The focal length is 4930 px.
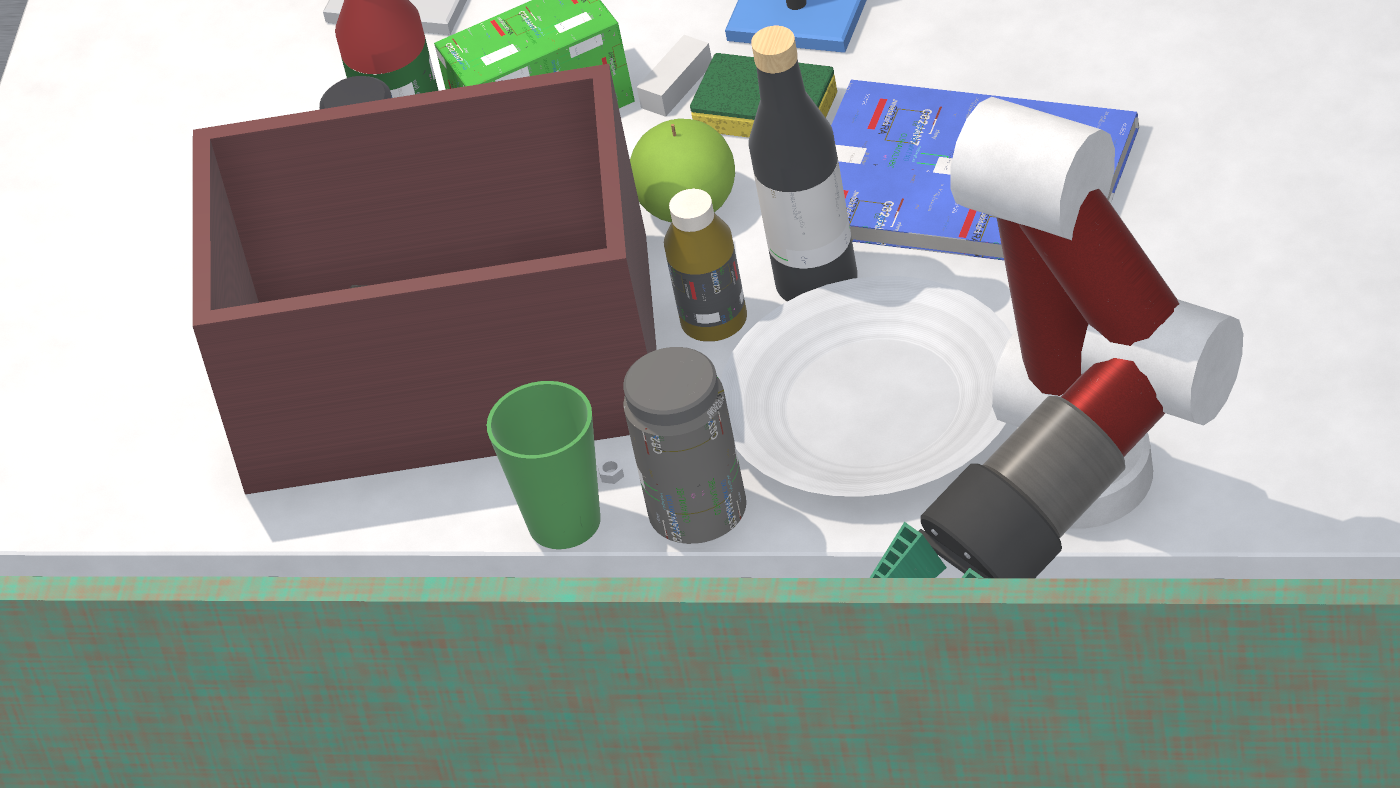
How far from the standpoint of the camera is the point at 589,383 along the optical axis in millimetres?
3428

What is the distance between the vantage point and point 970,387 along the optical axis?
11.287ft

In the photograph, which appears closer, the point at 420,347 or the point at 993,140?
the point at 993,140

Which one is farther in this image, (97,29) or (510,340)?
(97,29)

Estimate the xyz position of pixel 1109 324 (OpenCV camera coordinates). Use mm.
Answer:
(263, -45, 3161)

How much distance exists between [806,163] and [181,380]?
49.5cm

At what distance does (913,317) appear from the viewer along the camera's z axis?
3.491 m

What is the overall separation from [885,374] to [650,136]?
0.871 feet

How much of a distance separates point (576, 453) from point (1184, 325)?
43.9 centimetres

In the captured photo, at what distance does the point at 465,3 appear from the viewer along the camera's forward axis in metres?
3.814

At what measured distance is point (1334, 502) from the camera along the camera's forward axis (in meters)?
3.325

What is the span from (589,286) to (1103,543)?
0.390m

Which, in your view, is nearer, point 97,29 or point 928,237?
point 928,237

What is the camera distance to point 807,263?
11.471ft

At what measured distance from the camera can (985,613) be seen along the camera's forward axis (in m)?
2.967

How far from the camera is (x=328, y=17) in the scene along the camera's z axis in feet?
12.525

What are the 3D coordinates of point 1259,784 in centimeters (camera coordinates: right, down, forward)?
(34.6, 24.2, 305.0)
